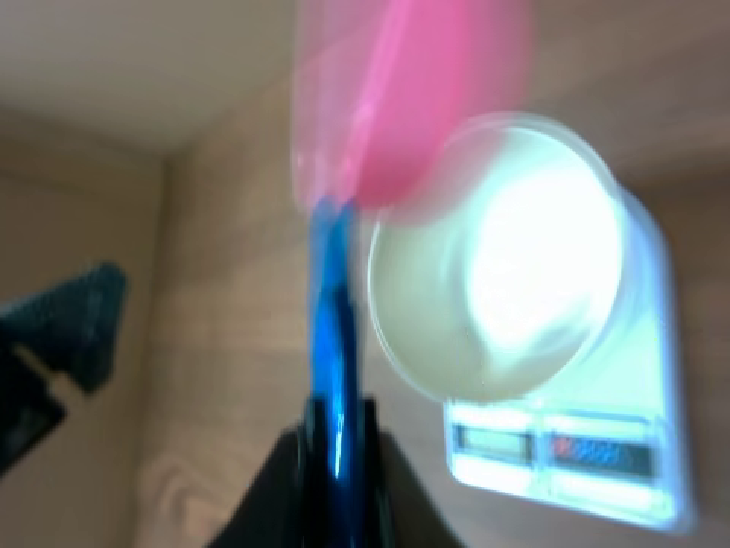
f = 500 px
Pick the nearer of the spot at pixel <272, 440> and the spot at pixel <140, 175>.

spot at pixel <272, 440>

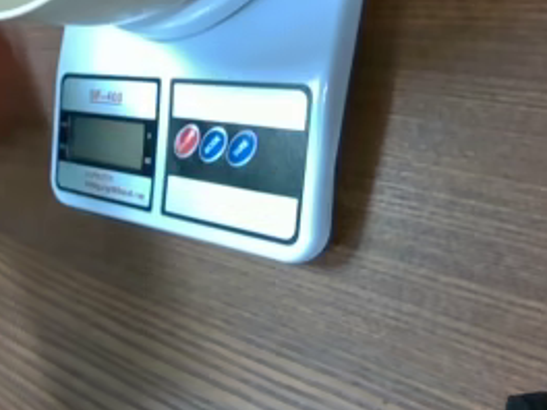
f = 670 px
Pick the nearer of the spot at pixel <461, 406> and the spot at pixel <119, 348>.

spot at pixel <461, 406>

